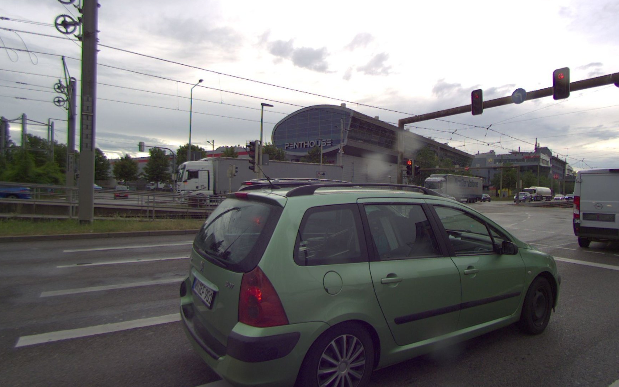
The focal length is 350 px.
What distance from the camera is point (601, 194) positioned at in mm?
9274

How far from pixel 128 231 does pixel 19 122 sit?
36.9m

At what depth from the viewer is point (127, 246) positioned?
801 centimetres

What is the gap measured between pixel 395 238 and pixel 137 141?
132ft

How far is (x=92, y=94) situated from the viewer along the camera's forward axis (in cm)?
1088

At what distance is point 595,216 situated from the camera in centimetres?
937

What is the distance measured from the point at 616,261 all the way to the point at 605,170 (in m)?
2.71

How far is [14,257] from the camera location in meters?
6.63

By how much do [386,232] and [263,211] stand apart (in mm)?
1258

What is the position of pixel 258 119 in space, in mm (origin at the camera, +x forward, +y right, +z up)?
(15789, -2285, 3206)

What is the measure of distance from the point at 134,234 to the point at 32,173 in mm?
36913

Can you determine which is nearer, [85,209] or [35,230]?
[35,230]

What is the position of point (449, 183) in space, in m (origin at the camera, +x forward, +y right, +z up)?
(51.48, 20.69, 1.41)

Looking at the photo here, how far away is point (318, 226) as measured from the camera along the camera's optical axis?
257cm

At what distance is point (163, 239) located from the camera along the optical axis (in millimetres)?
9078

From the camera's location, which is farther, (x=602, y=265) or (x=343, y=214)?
(x=602, y=265)

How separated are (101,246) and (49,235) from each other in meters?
2.11

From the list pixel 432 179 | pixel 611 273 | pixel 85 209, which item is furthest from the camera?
pixel 432 179

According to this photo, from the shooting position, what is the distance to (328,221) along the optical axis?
2.45 meters

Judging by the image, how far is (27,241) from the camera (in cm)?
810

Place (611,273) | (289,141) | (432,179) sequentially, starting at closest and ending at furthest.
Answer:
(611,273), (432,179), (289,141)

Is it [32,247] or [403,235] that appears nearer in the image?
[403,235]

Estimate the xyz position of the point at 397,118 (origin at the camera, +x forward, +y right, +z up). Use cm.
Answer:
(1952, 496, 405)
